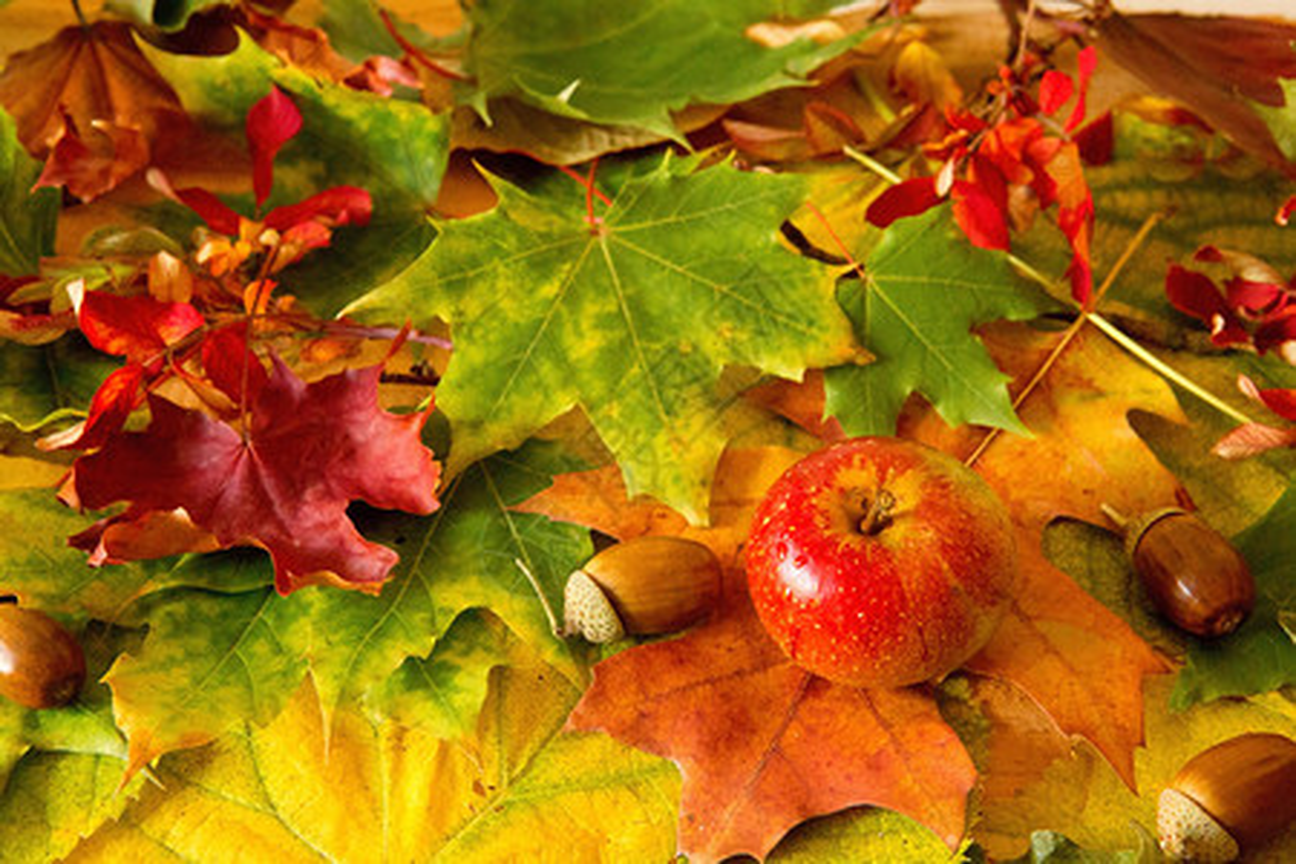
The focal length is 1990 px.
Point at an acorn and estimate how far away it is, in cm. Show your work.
Location: (637, 588)
Edges: (548, 612), (718, 568)
Size in the image = sqrt((718 - 548)^2 + (612 - 568)^2) = 176 px
True size ≈ 3.9 cm
Depth = focal length * true size / size in the image = 1990 * 3.9 / 176 = 44.1 cm
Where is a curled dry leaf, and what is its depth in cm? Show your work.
Location: (272, 476)
Edges: (73, 479), (436, 473)
Size in the image = sqrt((436 - 73)^2 + (479 - 473)^2) = 363 px
True size ≈ 8.2 cm
Depth = focal length * true size / size in the image = 1990 * 8.2 / 363 = 45.0 cm
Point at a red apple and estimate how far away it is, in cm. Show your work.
Location: (879, 563)
Edges: (747, 557), (1015, 568)
Size in the image = sqrt((1015 - 747)^2 + (568 - 557)^2) = 268 px
True size ≈ 5.8 cm
Depth = focal length * true size / size in the image = 1990 * 5.8 / 268 = 43.1 cm
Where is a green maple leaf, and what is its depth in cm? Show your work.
Location: (620, 315)
Edges: (349, 309), (828, 292)
Size in the image = sqrt((828 - 349)^2 + (309 - 292)^2) = 479 px
True size ≈ 11.4 cm
Depth = focal length * true size / size in the image = 1990 * 11.4 / 479 = 47.4 cm
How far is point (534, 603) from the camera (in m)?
0.454
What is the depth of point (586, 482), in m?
0.475
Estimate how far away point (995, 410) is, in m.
0.471
